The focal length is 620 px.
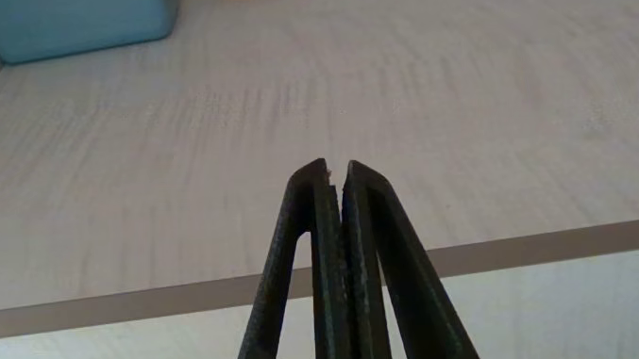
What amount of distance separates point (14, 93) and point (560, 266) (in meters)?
0.444

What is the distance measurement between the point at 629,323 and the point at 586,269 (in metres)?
0.052

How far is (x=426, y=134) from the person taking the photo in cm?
38.3

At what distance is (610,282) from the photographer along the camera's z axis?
0.306 meters

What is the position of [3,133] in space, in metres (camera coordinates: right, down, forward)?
(-0.239, -0.035, 0.453)

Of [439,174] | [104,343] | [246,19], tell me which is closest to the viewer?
[104,343]

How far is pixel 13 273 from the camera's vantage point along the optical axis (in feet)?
1.050

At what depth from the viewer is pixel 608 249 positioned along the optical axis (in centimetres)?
29.6

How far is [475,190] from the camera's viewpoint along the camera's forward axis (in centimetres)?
33.3

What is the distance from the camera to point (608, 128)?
1.206 feet

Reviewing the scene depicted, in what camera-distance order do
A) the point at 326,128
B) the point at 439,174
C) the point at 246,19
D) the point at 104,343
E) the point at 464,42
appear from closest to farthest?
the point at 104,343
the point at 439,174
the point at 326,128
the point at 464,42
the point at 246,19

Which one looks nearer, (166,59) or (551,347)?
(551,347)

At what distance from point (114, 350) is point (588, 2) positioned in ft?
1.473

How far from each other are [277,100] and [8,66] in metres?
0.285

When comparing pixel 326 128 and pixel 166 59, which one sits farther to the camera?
pixel 166 59

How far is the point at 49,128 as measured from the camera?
0.453 meters

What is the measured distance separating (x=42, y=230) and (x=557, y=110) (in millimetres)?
317

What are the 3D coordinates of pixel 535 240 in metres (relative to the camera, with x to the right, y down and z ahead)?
(0.103, 0.030, 0.300)

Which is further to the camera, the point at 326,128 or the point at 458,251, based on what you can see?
the point at 326,128

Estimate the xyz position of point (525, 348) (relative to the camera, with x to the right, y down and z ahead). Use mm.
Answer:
(108, 89, 328)

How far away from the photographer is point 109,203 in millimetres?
362

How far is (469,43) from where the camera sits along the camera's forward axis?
478mm

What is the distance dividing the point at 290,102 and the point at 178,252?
159 mm
